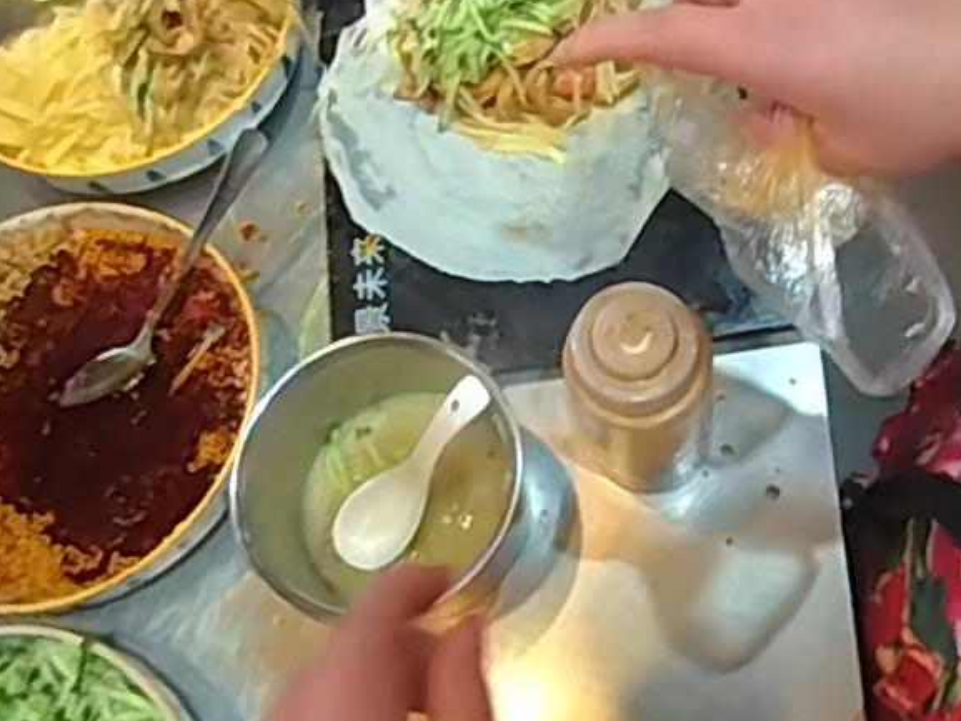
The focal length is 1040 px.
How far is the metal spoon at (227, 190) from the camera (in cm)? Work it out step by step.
Edge pixels: (266, 136), (73, 408)
Physical size parallel to the image plane ≈ 19.1 cm
Apparent size = √((266 − 73)² + (408 − 136)²) = 334 px
Depth = focal length × physical size / apparent size = 1040 × 19.1 / 334 = 59.5 cm
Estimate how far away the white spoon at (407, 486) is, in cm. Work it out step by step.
Edge pixels: (469, 374), (358, 571)
Physical size parallel to the image plane ≈ 11.9 cm
Apparent size = √((469 − 358)² + (571 − 374)²) = 226 px
Depth = focal length × physical size / apparent size = 1040 × 11.9 / 226 = 54.8 cm
